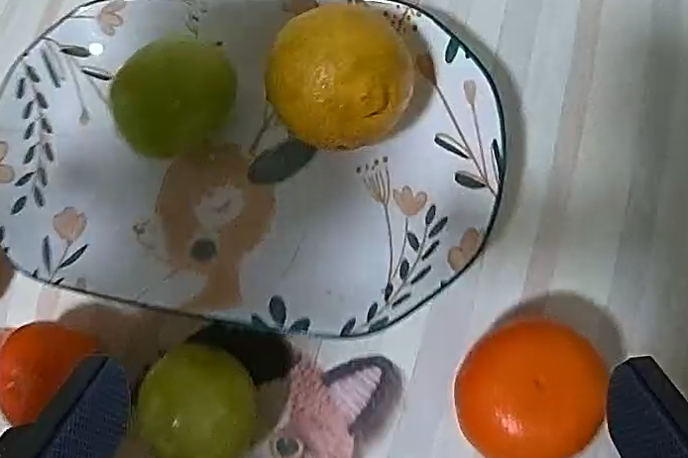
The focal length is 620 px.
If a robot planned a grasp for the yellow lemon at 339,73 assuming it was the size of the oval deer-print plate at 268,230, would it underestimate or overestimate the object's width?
overestimate
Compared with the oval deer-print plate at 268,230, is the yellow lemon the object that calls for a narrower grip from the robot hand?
yes
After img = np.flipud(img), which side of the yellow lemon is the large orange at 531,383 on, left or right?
right
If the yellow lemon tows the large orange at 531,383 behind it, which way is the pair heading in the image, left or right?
left
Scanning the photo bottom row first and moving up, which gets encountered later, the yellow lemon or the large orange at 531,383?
the yellow lemon
